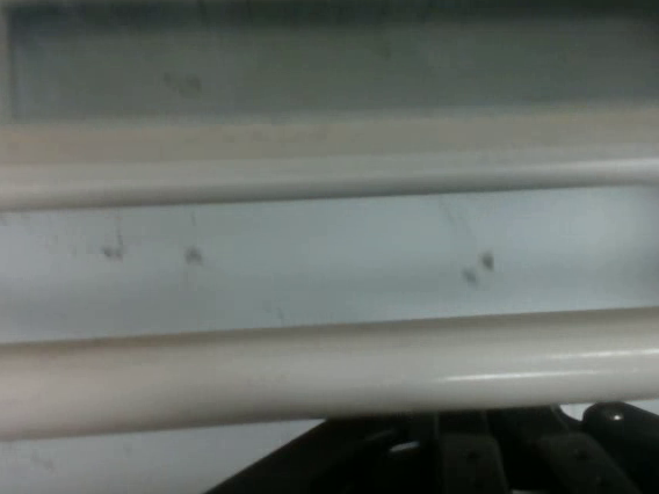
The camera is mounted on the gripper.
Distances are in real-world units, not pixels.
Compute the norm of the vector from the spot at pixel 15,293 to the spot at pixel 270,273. 11 cm
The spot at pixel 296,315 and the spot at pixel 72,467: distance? 10 cm
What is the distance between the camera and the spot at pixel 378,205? 33 cm
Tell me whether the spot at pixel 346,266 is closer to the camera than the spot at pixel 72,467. no
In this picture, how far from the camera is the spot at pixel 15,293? 31 cm
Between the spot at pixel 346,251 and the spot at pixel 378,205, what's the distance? 3 cm
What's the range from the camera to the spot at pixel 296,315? 30 cm
